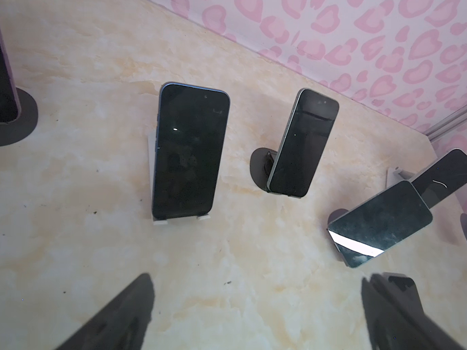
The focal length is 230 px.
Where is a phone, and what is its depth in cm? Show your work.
Location: (187, 154)
Opposite edges: (172, 218), (196, 86)
Apparent size = √((196 - 172)² + (218 - 86)²) = 134 px
Physical size ≈ 14.5 cm
Distance = focal length × physical size / apparent size = 230 × 14.5 / 134 = 24.9 cm
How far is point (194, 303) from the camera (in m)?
0.255
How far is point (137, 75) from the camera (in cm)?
36.8
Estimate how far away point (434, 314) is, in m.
0.406
